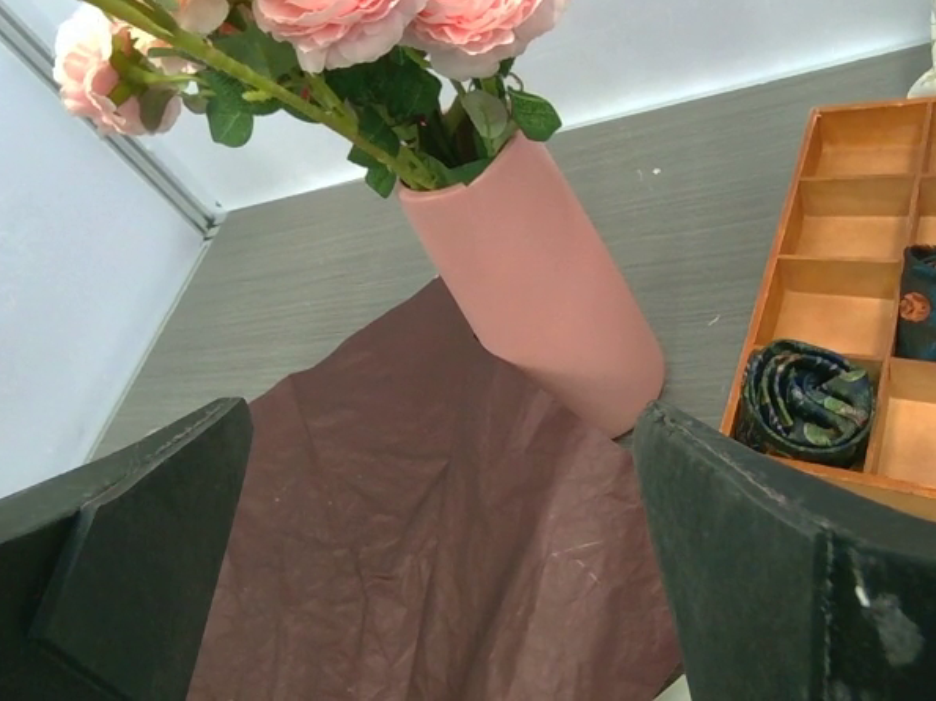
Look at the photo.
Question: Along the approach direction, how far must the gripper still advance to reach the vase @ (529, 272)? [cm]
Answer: About 21.0 cm

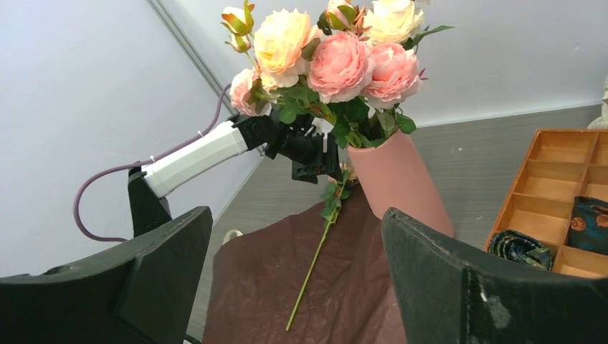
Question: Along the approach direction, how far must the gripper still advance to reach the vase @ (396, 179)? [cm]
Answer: About 20.3 cm

